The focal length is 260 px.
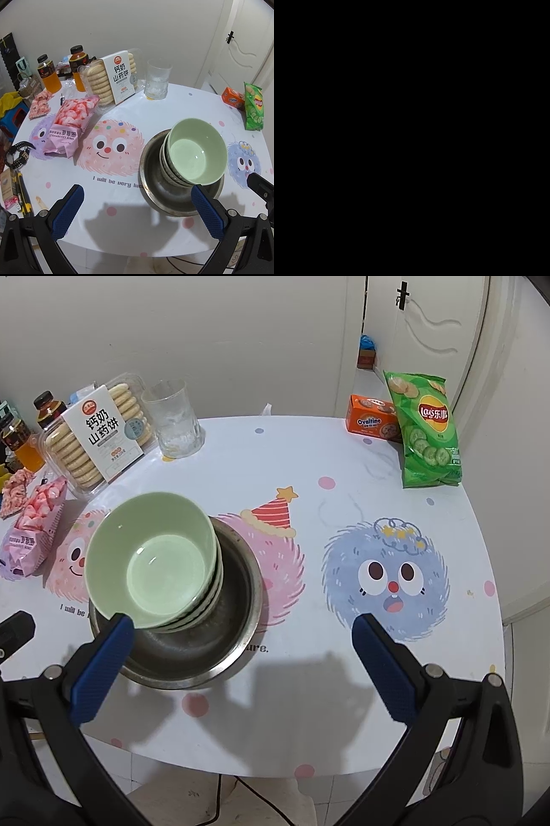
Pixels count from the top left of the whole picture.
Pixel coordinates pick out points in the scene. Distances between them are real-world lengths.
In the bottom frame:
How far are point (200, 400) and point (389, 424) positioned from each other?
86.9 cm

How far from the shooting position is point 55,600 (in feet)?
0.895

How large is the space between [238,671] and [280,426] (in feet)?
1.280

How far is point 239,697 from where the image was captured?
0.240m

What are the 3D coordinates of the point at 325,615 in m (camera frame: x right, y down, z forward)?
(0.057, 0.072, 0.281)

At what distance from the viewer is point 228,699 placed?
0.238 meters

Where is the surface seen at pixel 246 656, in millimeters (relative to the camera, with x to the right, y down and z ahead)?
(-28, 113, 259)

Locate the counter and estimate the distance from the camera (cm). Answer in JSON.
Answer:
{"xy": [337, 453], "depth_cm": 39.3}

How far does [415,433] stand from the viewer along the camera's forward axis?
0.320m

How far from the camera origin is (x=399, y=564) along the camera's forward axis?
0.308 m

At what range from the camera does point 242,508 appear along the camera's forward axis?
34.3 cm

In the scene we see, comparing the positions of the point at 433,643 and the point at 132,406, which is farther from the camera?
the point at 132,406

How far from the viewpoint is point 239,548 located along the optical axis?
255 mm

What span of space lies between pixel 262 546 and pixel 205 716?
0.209 meters

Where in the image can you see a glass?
[175,420]

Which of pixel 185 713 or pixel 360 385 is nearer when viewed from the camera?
pixel 185 713

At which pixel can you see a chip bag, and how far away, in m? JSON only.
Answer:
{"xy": [424, 431], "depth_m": 0.312}

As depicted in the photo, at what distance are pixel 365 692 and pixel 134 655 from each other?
0.816ft

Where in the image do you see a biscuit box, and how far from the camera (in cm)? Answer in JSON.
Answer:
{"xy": [100, 435], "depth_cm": 31.3}

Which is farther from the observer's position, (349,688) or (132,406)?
(132,406)

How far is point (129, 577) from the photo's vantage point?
222 millimetres
